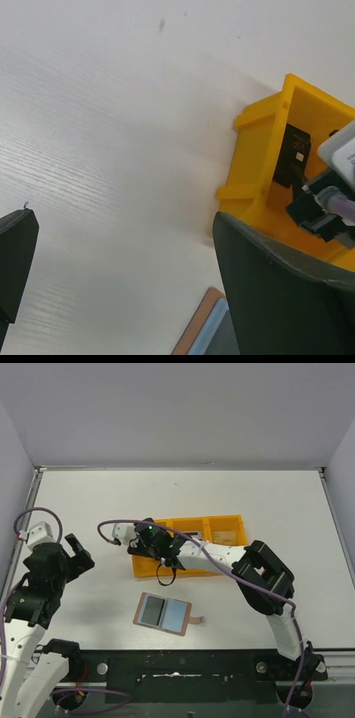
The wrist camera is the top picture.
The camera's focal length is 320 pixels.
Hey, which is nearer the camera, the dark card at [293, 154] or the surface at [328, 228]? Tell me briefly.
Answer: The surface at [328, 228], I think.
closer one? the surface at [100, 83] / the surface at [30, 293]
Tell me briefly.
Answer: The nearer one is the surface at [30, 293].
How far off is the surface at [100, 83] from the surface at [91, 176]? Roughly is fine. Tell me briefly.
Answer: Best guess: 10 centimetres.
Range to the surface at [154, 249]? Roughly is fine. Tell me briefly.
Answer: Approximately 34 centimetres.
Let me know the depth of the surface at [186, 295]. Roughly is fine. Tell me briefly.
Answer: The surface at [186, 295] sits about 35 centimetres away.
